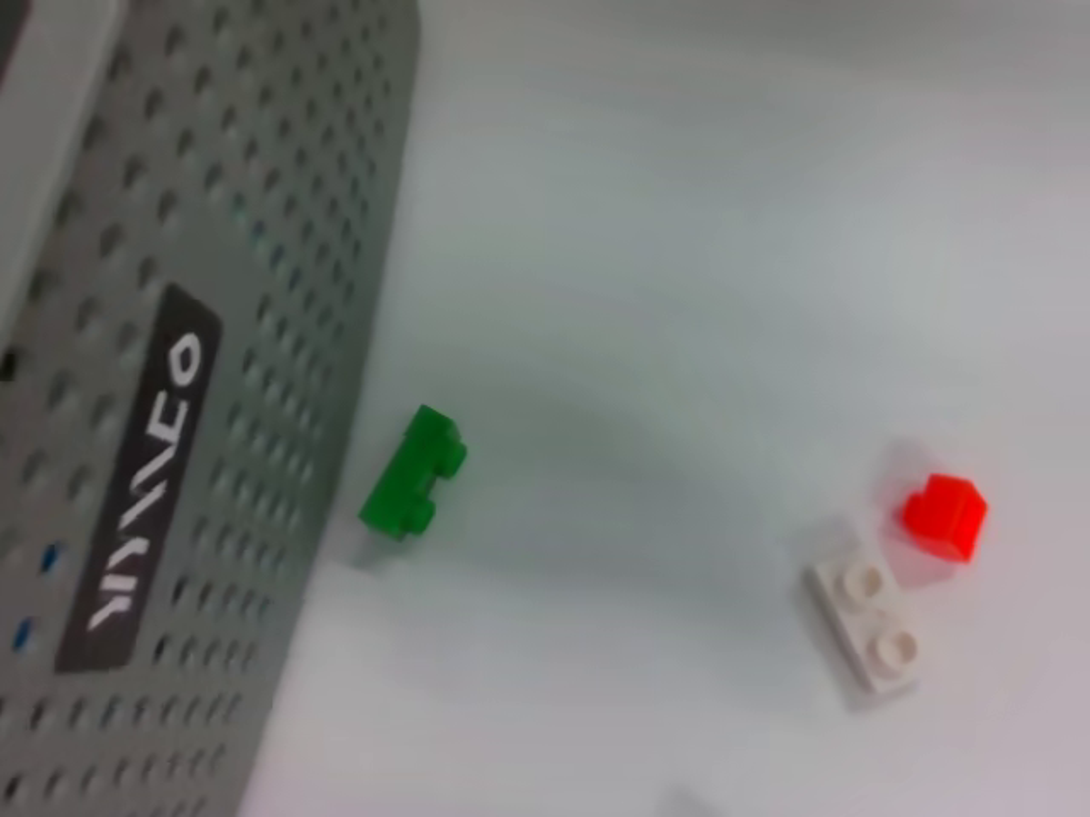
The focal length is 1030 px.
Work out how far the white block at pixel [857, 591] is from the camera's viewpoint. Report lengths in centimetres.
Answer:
~23.9cm.
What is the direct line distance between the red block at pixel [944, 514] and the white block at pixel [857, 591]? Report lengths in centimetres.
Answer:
~2.6cm.
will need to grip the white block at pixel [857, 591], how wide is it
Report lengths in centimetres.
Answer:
~1.7cm.
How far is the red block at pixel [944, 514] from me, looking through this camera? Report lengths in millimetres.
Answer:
~237mm.
